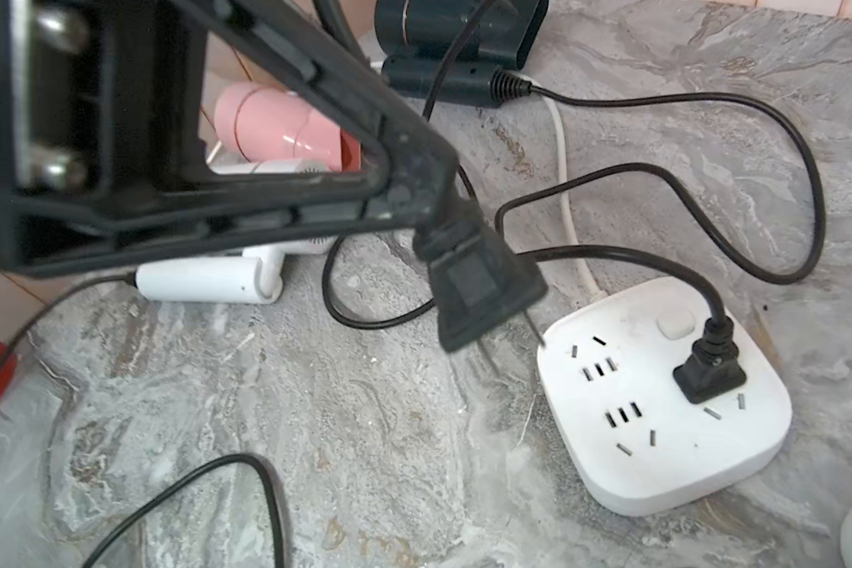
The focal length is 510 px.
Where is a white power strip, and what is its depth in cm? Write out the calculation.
Position in the image: (618, 461)
Edges: (620, 293), (709, 492)
Size in the image = √((709 − 620)² + (492 − 293)²) = 218 px
True size ≈ 10.0 cm
Distance from the camera = focal length × true size / size in the image = 510 × 10.0 / 218 = 23.4 cm
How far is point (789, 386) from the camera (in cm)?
25.5
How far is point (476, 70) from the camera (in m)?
0.43
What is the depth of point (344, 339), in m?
0.35
